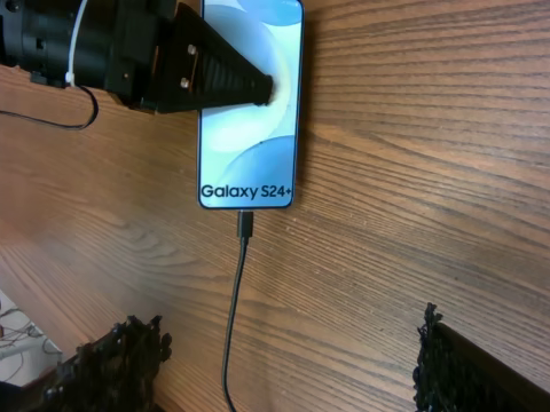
> The phone left of the gripper? (Y/N)
Y
